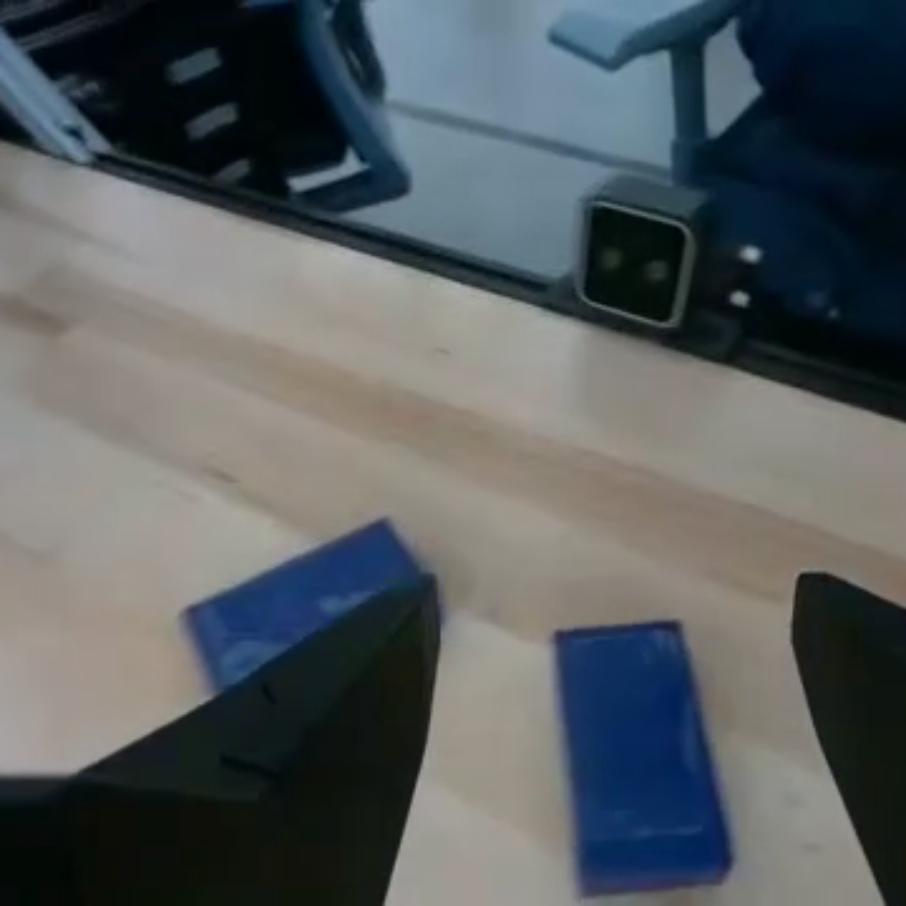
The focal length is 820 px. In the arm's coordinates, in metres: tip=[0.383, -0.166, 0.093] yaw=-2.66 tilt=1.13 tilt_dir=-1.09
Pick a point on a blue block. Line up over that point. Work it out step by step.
Blue block: pixel (650, 819)
Spot straight below the gripper: (600, 850)
Error right in the image ≈ 0.011 m
Error up in the image ≈ 0.007 m
Image right, in the arm's axes = (cos(yaw), sin(yaw)) = (cos(-2.66), sin(-2.66)) = (-0.886, -0.463)
Image up, in the arm's axes = (-sin(yaw), cos(yaw)) = (0.463, -0.886)
Move = error right × image right + error up × image up = 0.011 × (-0.886, -0.463) + 0.007 × (0.463, -0.886) = (-0.007, -0.011) m
Goal = tip + move = (0.383, -0.166) + (-0.007, -0.011) = (0.376, -0.177) m
Distance to move = √((-0.007)² + (-0.011)²) = 0.013 m
Lined up to begin with (within 0.02 m)? 0.013 < 0.02, so yes
